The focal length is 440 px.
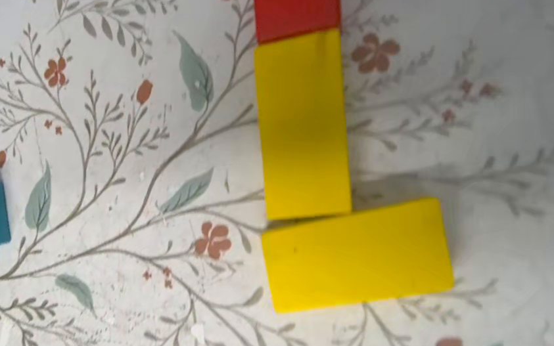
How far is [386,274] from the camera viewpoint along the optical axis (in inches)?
6.49

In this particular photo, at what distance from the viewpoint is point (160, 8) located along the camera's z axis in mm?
195

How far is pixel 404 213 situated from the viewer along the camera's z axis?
0.538ft

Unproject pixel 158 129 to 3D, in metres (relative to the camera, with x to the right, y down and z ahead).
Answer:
(-0.053, -0.018, 0.193)

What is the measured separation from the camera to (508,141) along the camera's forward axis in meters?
0.176

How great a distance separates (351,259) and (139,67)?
117 mm

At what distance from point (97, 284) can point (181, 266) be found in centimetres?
4.5

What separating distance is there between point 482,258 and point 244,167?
0.298 ft

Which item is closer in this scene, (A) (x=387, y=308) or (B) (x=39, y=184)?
(A) (x=387, y=308)

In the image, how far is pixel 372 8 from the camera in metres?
0.183

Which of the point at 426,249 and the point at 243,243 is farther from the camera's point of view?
the point at 243,243

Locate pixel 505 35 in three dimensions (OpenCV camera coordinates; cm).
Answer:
(7.2, -4.1, 17.7)

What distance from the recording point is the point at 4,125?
20.4 cm

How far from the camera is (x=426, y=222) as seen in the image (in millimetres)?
163

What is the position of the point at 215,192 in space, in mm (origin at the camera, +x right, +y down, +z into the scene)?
(-28, 8, 189)

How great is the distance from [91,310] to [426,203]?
0.149m

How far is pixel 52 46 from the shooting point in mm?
201

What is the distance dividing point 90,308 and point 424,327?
14.4 centimetres

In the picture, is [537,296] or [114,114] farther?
[114,114]

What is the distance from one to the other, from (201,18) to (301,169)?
7.5 centimetres

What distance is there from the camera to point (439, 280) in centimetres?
16.2
